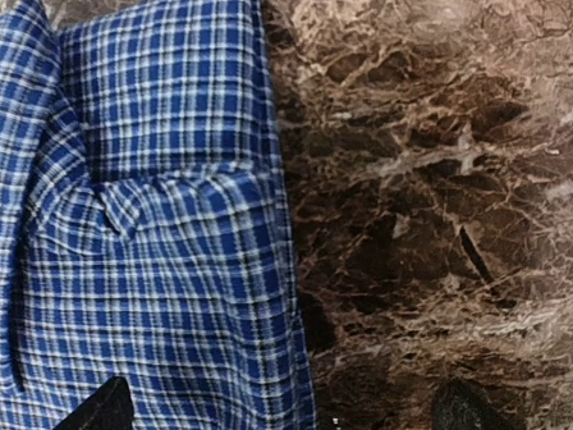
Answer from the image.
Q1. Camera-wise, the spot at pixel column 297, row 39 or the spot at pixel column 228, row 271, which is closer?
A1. Checking the spot at pixel column 297, row 39 against the spot at pixel column 228, row 271, the one with less depth is the spot at pixel column 228, row 271.

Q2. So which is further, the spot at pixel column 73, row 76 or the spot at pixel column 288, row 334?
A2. Looking at the spot at pixel column 73, row 76 and the spot at pixel column 288, row 334, the one further back is the spot at pixel column 73, row 76.

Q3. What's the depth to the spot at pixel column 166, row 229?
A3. The depth of the spot at pixel column 166, row 229 is 0.093 m.

